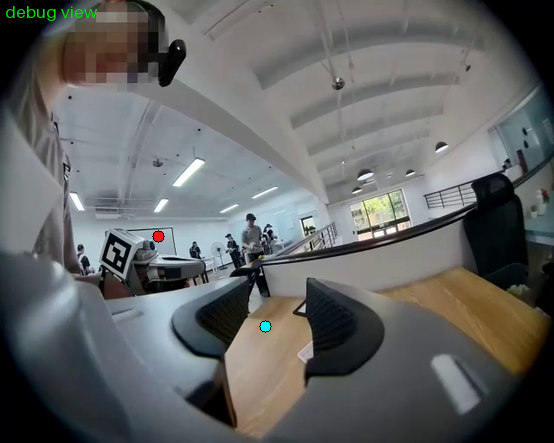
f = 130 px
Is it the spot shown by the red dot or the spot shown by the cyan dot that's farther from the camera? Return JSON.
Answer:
{"result": "spot shown by the red dot"}
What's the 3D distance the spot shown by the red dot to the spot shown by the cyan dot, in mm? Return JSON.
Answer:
{"result_mm": 2504}
